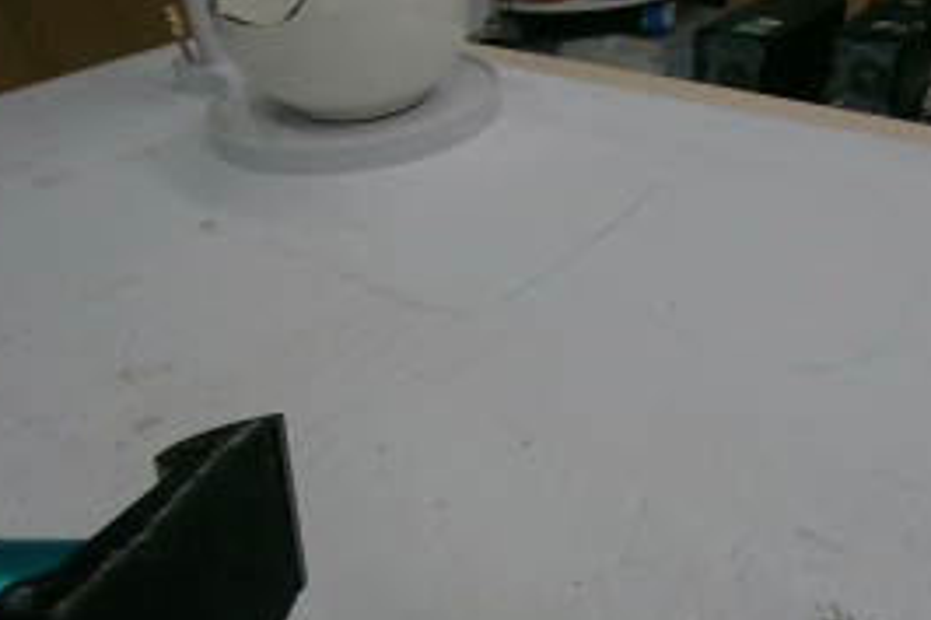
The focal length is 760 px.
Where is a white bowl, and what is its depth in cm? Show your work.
Pixel: (351, 57)
Endpoints: (232, 57), (456, 57)
Size in pixels = 456 - 232 = 224 px
True size ≈ 11.2 cm
Distance = focal length × true size / size in pixels = 760 × 11.2 / 224 = 38.0 cm
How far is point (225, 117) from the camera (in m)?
0.426
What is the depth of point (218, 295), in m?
0.306
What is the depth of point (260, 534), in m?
0.085
